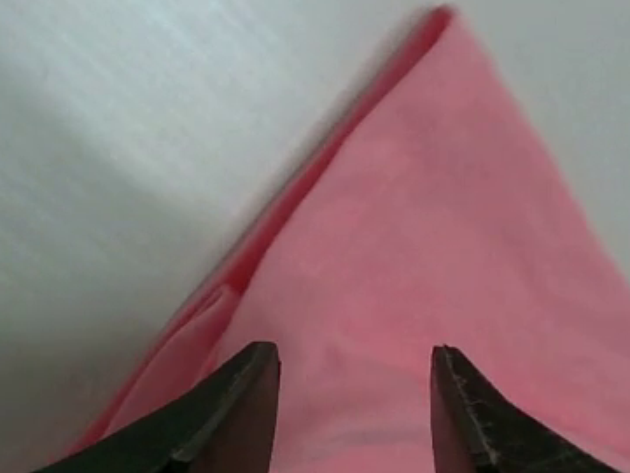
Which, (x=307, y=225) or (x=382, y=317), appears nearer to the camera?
(x=307, y=225)

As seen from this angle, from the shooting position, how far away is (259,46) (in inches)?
7.08

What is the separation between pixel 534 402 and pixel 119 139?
0.589ft

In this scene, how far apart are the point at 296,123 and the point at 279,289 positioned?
0.04m

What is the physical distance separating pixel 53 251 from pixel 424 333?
11.5cm

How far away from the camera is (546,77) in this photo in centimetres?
23.0

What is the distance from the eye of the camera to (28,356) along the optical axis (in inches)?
6.57

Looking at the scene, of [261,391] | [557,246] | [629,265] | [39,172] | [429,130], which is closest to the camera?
[261,391]

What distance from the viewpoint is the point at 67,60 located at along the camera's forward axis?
0.16 meters

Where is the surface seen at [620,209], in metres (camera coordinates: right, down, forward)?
(0.121, -0.011, 0.263)

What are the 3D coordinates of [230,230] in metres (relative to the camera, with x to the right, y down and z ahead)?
(-0.022, -0.001, 0.186)

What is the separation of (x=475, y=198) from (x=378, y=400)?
0.235ft

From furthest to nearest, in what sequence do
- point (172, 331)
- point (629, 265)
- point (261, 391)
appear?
point (629, 265), point (172, 331), point (261, 391)

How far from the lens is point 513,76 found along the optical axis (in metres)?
0.22

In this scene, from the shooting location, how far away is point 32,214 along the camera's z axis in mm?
162

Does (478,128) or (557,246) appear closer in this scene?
(478,128)

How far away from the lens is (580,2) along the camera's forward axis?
230 millimetres

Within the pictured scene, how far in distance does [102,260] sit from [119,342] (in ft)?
0.07

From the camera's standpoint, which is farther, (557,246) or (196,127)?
(557,246)

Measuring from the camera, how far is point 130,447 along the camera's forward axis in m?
0.09

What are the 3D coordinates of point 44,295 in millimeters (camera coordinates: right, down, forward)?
(-63, 14, 166)

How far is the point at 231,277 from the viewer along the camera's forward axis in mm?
184

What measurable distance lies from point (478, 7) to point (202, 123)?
9.5cm
